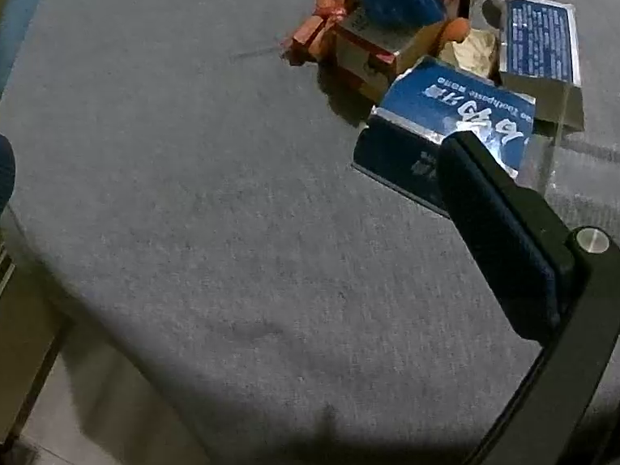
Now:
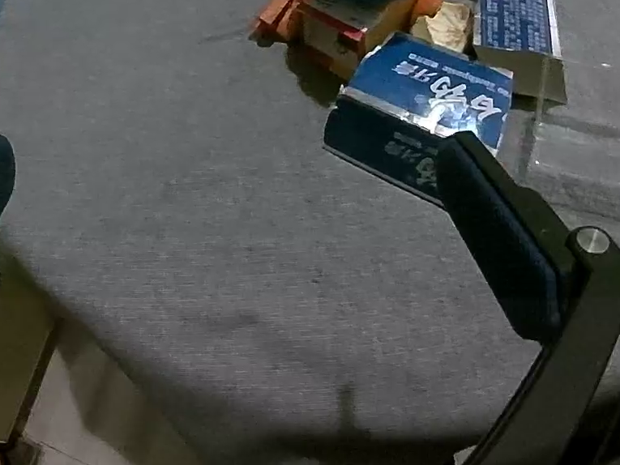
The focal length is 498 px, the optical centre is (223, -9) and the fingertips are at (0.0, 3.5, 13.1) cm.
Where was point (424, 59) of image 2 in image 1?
[452, 83]
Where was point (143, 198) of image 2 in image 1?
[173, 210]
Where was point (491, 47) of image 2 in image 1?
[516, 74]
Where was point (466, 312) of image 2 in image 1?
[481, 326]
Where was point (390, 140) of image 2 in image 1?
[417, 160]
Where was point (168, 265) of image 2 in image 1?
[196, 275]
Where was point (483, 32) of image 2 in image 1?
[509, 60]
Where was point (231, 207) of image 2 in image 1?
[260, 221]
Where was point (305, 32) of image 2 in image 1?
[336, 54]
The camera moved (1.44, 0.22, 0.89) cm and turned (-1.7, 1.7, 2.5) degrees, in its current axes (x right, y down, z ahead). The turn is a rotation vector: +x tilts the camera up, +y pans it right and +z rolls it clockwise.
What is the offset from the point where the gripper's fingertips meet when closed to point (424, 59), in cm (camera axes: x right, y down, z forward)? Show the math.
Same point in image 1: (452, 83)
Lens distortion: too large to triangulate
Depth by eye ~ 26.0 cm
Right of the camera ~ 11.2 cm
Down from the camera ~ 3.8 cm
From the fingertips = (right, down, depth) - fingertips = (11.2, 3.8, 26.0) - (0.0, 3.5, 13.1) = (11.2, 0.3, 12.9) cm
Is that point where the fingertips would close? no
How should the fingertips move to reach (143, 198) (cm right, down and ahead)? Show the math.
Same point in image 1: (173, 210)
Lens distortion: too large to triangulate
Depth by eye ~ 27.7 cm
Right of the camera ~ -4.7 cm
Down from the camera ~ 12.4 cm
From the fingertips = (right, down, depth) - fingertips = (-4.7, 12.4, 27.7) - (0.0, 3.5, 13.1) = (-4.7, 8.9, 14.6) cm
Is that point where the fingertips would close? no
